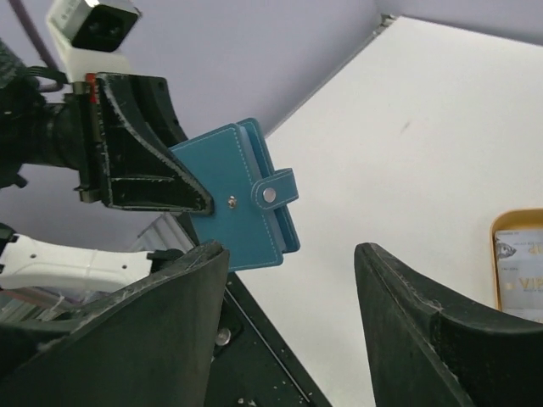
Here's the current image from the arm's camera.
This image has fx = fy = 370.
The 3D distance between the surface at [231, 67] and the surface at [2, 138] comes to 0.56 m.
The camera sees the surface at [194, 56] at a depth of 0.75 m.
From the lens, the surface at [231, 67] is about 0.80 m away.
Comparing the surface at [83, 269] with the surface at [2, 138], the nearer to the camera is the surface at [2, 138].
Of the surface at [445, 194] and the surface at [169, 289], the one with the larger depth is the surface at [445, 194].
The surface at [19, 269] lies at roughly 0.52 m from the camera.
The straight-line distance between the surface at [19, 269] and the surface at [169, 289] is 0.54 m.
